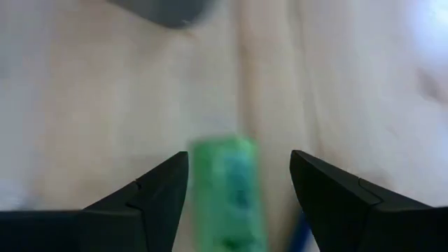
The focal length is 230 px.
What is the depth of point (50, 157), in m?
0.14
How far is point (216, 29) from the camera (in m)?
0.17
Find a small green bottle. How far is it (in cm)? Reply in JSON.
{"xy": [229, 226], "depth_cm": 10.8}
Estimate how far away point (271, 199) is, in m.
0.14
